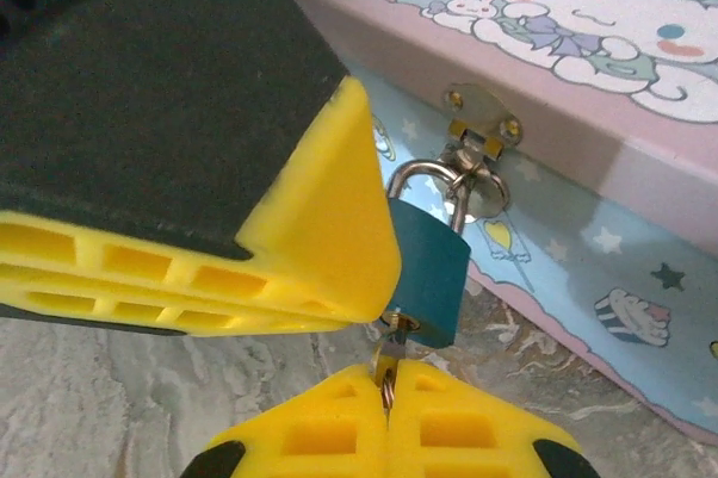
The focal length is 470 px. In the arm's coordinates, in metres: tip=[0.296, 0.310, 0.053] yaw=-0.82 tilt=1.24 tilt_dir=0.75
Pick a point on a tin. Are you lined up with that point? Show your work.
Tin: pixel (573, 59)
Going straight down, the gripper lands at: (388, 390)
Gap right in the picture ≈ 0.043 m
Gap up in the picture ≈ 0.055 m
Picture right, in the arm's axes = (cos(yaw), sin(yaw)) = (cos(-0.82), sin(-0.82)) = (0.682, -0.731)
Picture up, in the arm's axes = (-sin(yaw), cos(yaw)) = (0.731, 0.682)
Move = gap right × picture right + gap up × picture up = 0.043 × (0.682, -0.731) + 0.055 × (0.731, 0.682) = (0.070, 0.006) m
Goal = tip + move = (0.296, 0.310) + (0.070, 0.006) = (0.366, 0.316) m
Distance to move = √(0.070² + 0.006²) = 0.070 m
Lined up (within 0.02 m)? 0.070 ≥ 0.02, so no
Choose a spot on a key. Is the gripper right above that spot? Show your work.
Key: pixel (390, 355)
Going straight down, the gripper lands at: (388, 390)
Gap right in the picture ≈ 0.001 m
Gap up in the picture ≈ 0.004 m
Picture right, in the arm's axes = (cos(yaw), sin(yaw)) = (cos(-0.82), sin(-0.82)) = (0.682, -0.731)
Picture up, in the arm's axes = (-sin(yaw), cos(yaw)) = (0.731, 0.682)
Move = gap right × picture right + gap up × picture up = 0.001 × (0.682, -0.731) + 0.004 × (0.731, 0.682) = (0.004, 0.002) m
Goal = tip + move = (0.296, 0.310) + (0.004, 0.002) = (0.300, 0.312) m
Distance to move = √(0.004² + 0.002²) = 0.004 m
Lined up (within 0.02 m)? 0.004 < 0.02, so yes
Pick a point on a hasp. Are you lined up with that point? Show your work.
Hasp: pixel (478, 118)
Going straight down, the gripper lands at: (388, 390)
Gap right in the picture ≈ 0.022 m
Gap up in the picture ≈ 0.050 m
Picture right, in the arm's axes = (cos(yaw), sin(yaw)) = (cos(-0.82), sin(-0.82)) = (0.682, -0.731)
Picture up, in the arm's axes = (-sin(yaw), cos(yaw)) = (0.731, 0.682)
Move = gap right × picture right + gap up × picture up = 0.022 × (0.682, -0.731) + 0.050 × (0.731, 0.682) = (0.052, 0.018) m
Goal = tip + move = (0.296, 0.310) + (0.052, 0.018) = (0.348, 0.328) m
Distance to move = √(0.052² + 0.018²) = 0.055 m
Lined up (within 0.02 m)? 0.055 ≥ 0.02, so no
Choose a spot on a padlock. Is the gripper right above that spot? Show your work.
Padlock: pixel (429, 273)
Going straight down, the gripper lands at: (388, 390)
Gap right in the picture ≈ 0.009 m
Gap up in the picture ≈ 0.019 m
Picture right, in the arm's axes = (cos(yaw), sin(yaw)) = (cos(-0.82), sin(-0.82)) = (0.682, -0.731)
Picture up, in the arm's axes = (-sin(yaw), cos(yaw)) = (0.731, 0.682)
Move = gap right × picture right + gap up × picture up = 0.009 × (0.682, -0.731) + 0.019 × (0.731, 0.682) = (0.020, 0.006) m
Goal = tip + move = (0.296, 0.310) + (0.020, 0.006) = (0.316, 0.316) m
Distance to move = √(0.020² + 0.006²) = 0.021 m
Lined up (within 0.02 m)? 0.021 ≥ 0.02, so no
